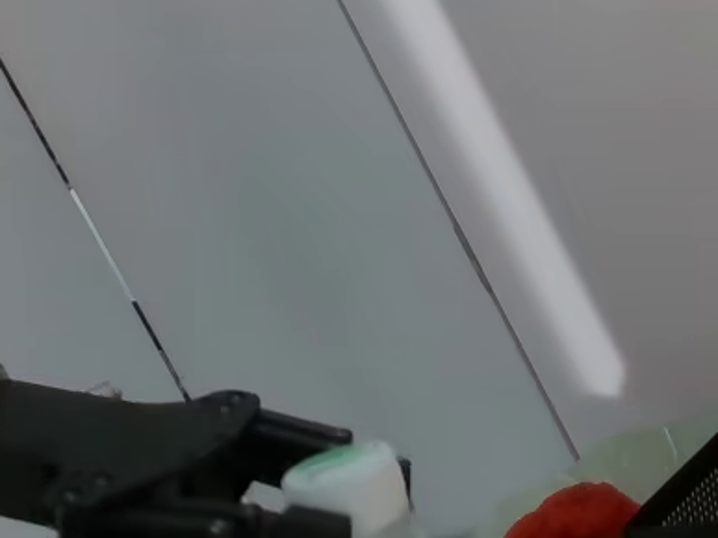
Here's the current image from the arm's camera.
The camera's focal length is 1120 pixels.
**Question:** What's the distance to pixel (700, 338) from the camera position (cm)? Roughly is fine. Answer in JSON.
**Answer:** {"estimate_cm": 62}

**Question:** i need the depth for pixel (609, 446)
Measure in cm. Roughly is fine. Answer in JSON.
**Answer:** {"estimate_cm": 66}

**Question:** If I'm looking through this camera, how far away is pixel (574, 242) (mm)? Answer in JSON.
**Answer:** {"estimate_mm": 650}

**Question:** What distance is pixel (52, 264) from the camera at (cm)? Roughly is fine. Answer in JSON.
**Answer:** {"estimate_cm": 96}

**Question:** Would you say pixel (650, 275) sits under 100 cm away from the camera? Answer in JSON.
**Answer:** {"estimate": true}

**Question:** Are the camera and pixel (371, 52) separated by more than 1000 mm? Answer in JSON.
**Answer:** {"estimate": false}

